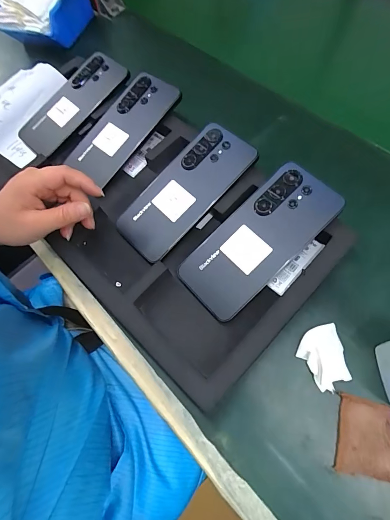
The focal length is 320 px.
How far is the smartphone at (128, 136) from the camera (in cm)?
40.6
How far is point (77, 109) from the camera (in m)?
0.436
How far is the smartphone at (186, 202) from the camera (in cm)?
35.3
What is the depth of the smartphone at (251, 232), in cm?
31.6
